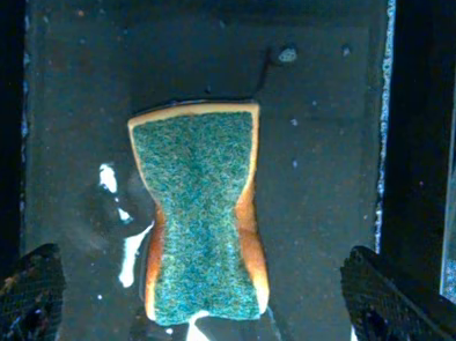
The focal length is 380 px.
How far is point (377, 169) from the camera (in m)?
0.181
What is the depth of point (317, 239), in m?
0.182
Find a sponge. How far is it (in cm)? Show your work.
Location: (195, 139)
Edge pixels: (193, 104), (205, 310)
Size in the image = √((205 − 193)² + (310 − 104)²) = 206 px
Physical size ≈ 8.5 cm
Depth = focal length × physical size ÷ size in the image = 380 × 8.5 ÷ 206 = 15.7 cm
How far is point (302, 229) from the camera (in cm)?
18.2
